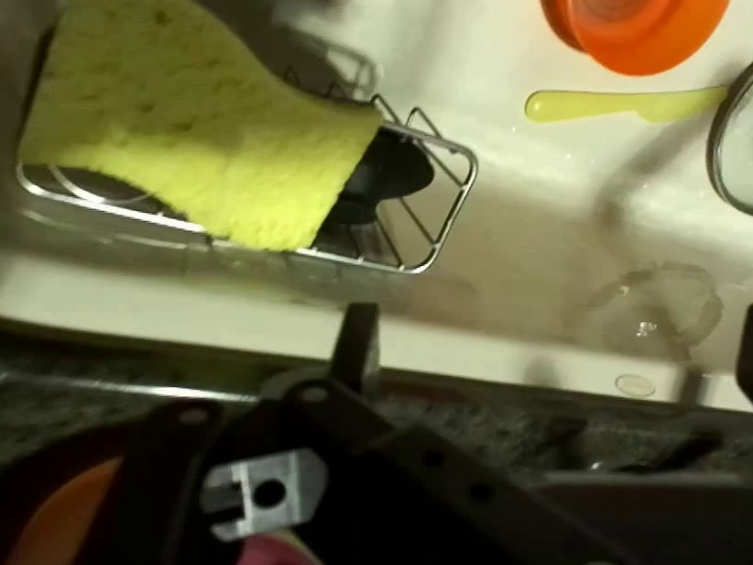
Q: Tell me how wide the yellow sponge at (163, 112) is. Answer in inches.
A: 3 in.
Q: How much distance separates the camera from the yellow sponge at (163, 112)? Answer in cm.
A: 24 cm.
